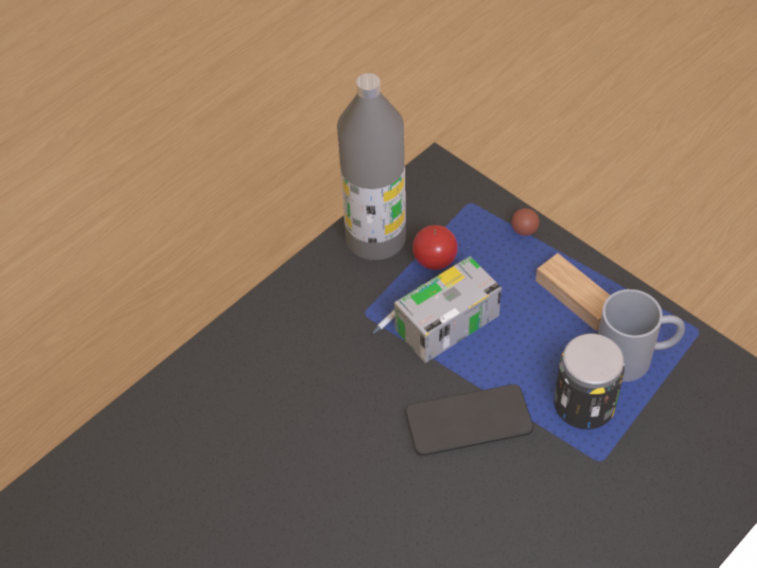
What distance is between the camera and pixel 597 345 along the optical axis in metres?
1.56

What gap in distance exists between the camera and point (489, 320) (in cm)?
172.2

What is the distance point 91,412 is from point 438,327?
1212 millimetres

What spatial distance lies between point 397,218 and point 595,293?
0.961ft

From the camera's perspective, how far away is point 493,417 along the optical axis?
63.99 inches

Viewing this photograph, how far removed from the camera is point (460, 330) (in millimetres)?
1688

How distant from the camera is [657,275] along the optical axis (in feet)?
9.15

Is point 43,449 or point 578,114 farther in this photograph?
point 578,114

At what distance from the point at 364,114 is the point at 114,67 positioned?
1.81 m

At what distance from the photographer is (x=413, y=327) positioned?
1653mm

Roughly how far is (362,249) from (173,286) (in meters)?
1.12

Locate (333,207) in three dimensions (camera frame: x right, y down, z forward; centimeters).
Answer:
(-10.6, -17.9, 293.6)

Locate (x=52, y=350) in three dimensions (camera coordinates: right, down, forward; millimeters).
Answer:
(-710, 145, 2716)

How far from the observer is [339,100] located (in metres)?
3.15

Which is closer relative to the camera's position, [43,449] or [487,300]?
[487,300]

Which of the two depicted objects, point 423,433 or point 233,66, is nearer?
point 423,433

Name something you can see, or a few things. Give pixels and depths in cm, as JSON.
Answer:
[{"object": "block", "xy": [572, 289], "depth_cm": 172.0}, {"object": "bottle", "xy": [372, 172], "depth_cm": 164.6}]

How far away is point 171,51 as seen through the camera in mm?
3272
